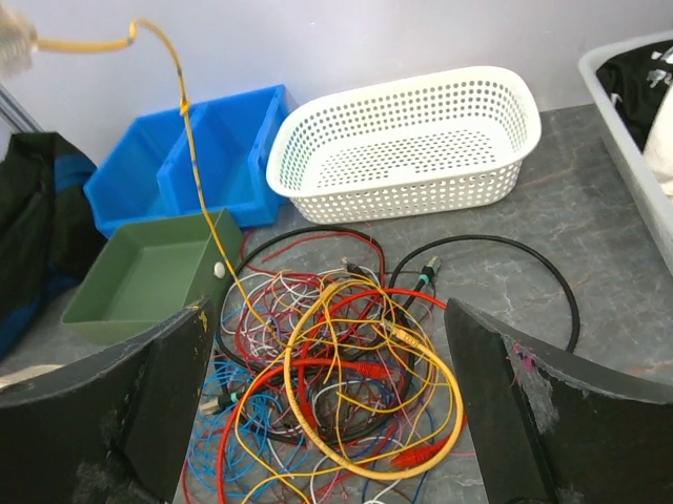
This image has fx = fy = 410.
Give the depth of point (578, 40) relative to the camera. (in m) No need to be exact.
0.58
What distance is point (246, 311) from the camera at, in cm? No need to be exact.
53
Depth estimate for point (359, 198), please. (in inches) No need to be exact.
21
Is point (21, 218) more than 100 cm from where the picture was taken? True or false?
False
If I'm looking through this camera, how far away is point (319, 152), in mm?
700
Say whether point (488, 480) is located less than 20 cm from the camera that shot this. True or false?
True
